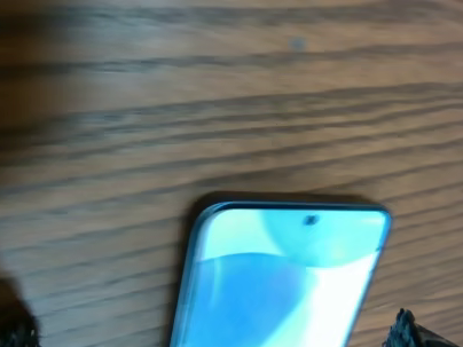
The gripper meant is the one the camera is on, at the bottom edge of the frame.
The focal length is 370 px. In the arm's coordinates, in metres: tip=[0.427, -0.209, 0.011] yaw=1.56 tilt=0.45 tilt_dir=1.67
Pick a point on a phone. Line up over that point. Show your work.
Phone: at (284, 250)
Where the gripper would land: (189, 304)
Error right in the picture ~ 0.031 m
Error up in the picture ~ 0.010 m
Picture right, in the arm's axes = (cos(yaw), sin(yaw)) = (cos(1.56), sin(1.56)) = (0.011, 1.000)
Picture up, in the arm's axes = (-sin(yaw), cos(yaw)) = (-1.000, 0.011)
Move = error right * picture right + error up * picture up = 0.031 * (0.011, 1.000) + 0.010 * (-1.000, 0.011) = (-0.010, 0.031) m
New position = tip + move = (0.427, -0.209) + (-0.010, 0.031) = (0.417, -0.178) m
Length of the move = sqrt((-0.010)**2 + 0.031**2) = 0.033 m
Lined up before moving (within 0.02 m)? 0.033 >= 0.02, so no
